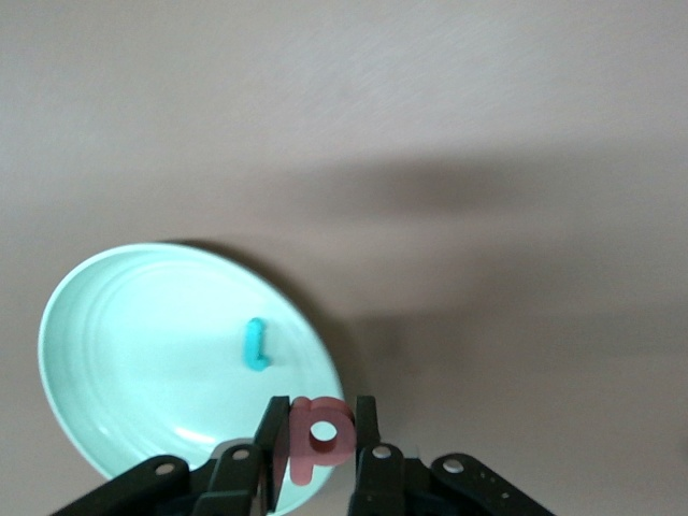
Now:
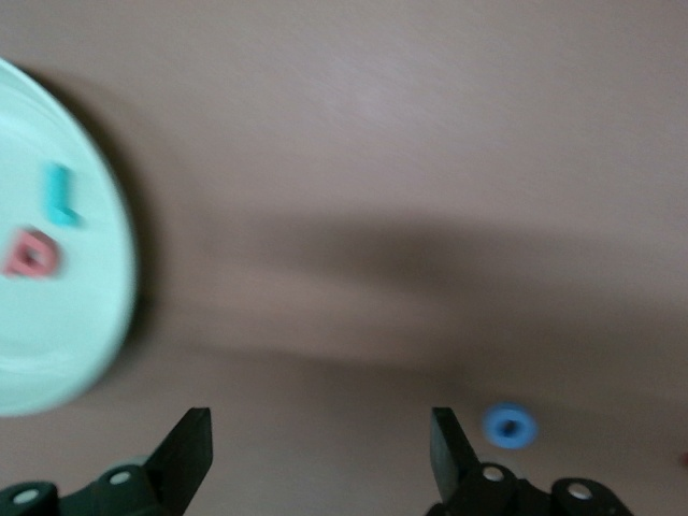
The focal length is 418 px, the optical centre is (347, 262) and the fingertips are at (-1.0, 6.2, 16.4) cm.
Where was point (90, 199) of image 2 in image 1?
[281, 339]
